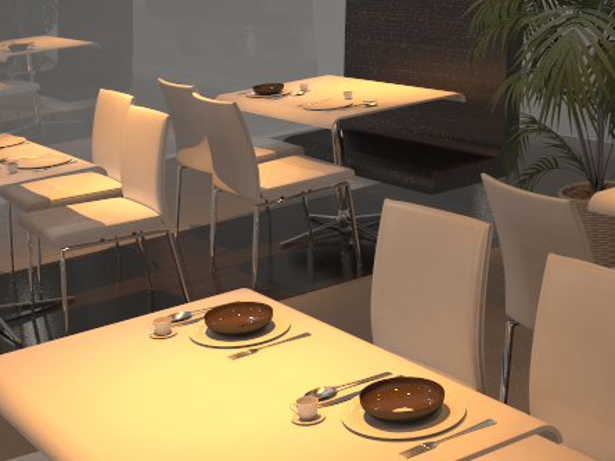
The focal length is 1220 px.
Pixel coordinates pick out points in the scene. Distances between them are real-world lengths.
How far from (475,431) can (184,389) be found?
66 cm

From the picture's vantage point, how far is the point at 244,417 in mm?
2493

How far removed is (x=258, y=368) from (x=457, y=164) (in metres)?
3.35

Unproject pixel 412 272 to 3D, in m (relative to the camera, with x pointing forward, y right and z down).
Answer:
(3.38, 0.29, 0.11)

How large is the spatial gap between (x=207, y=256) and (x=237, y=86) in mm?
2611

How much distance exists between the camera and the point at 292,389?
2.61 metres

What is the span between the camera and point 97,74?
7942mm

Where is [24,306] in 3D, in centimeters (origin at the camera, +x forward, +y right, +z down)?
(554, -127, 34)

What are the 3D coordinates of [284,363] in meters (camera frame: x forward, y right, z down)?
(2.75, -0.05, 0.29)

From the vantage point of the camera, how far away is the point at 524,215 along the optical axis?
350cm

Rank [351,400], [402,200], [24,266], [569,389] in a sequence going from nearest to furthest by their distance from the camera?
[351,400]
[569,389]
[24,266]
[402,200]

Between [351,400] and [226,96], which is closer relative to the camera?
[351,400]

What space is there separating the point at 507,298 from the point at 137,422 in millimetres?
1615

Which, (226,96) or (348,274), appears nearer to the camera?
(348,274)

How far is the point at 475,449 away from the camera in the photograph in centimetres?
227

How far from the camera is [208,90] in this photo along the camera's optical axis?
27.6 ft

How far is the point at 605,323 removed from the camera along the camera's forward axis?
8.87 feet

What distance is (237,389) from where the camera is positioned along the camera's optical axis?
2.63 m

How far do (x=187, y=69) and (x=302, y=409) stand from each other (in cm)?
608

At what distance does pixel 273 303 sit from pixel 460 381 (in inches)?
21.1

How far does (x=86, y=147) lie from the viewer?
8.00 metres

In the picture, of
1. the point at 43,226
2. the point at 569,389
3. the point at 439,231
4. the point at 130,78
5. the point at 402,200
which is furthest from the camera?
the point at 130,78

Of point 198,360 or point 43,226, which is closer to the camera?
point 198,360
